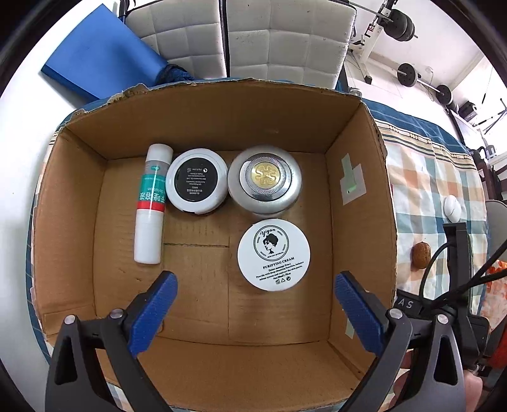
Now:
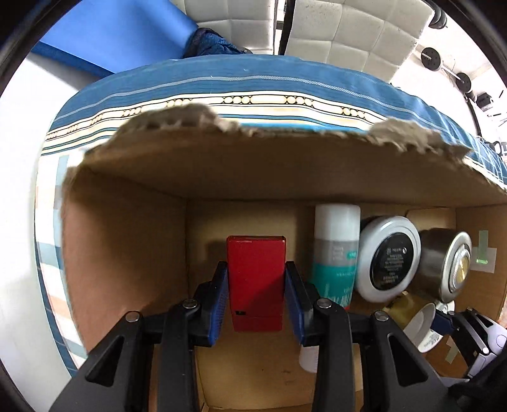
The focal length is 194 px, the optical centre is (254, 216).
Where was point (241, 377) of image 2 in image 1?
[125, 294]
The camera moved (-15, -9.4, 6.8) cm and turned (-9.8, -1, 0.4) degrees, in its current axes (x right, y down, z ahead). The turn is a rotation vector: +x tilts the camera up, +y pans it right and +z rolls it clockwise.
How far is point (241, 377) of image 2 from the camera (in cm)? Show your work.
Same point in image 1: (125, 294)
Lens distortion: too large to triangulate
Estimated depth ≈ 14.5 cm
